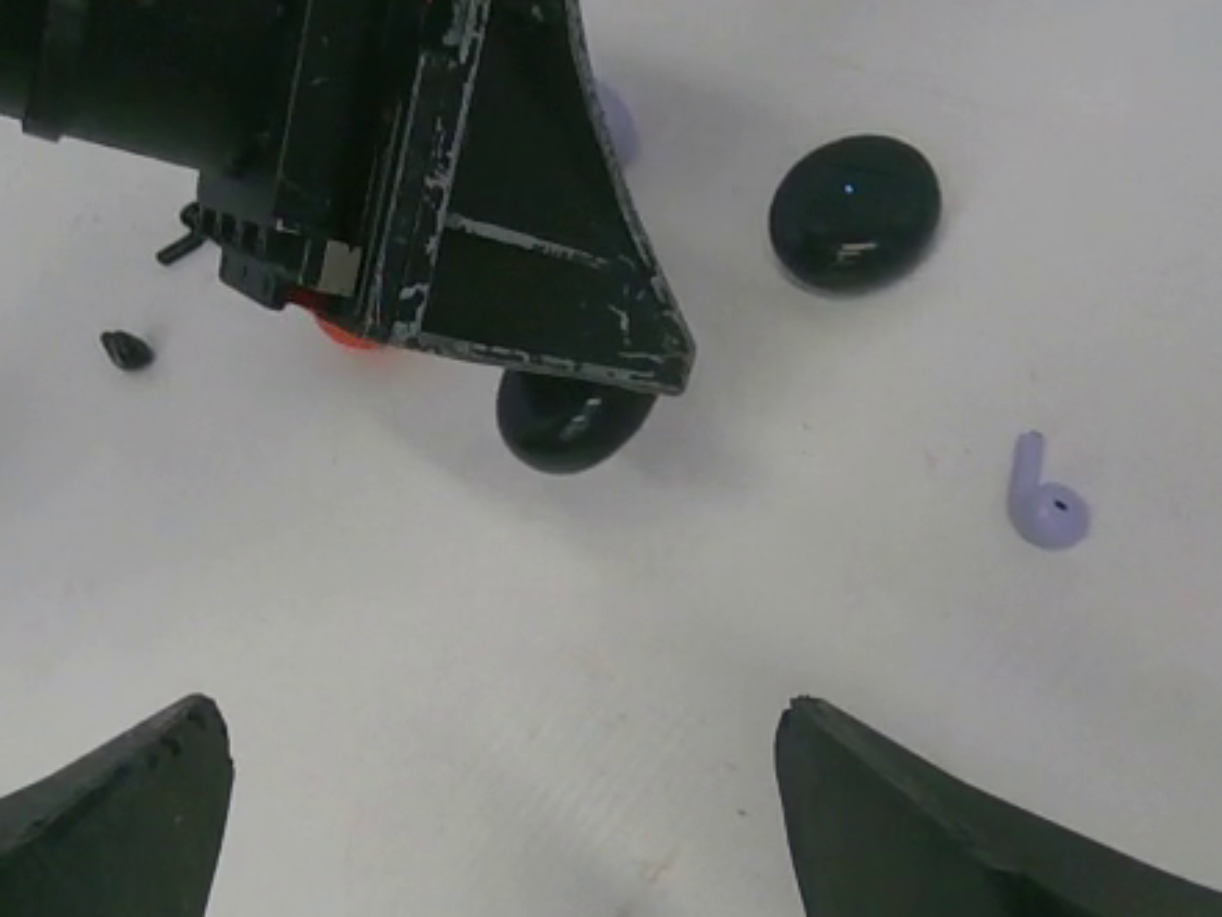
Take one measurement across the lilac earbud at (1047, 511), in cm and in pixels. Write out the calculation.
True size ≈ 2.6 cm
Edges: (1014, 460), (1068, 544)
Apparent size = √((1068 - 1014)² + (544 - 460)²) = 100 px
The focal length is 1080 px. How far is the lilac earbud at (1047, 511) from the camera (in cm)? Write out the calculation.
Distance = focal length · true size / apparent size = 1080 · 2.6 / 100 = 28.1 cm
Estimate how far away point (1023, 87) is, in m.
0.33
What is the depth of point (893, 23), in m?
0.35
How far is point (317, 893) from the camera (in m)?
0.31
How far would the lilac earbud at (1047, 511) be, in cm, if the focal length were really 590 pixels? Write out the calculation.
Distance = focal length · true size / apparent size = 590 · 2.6 / 100 = 15.3 cm
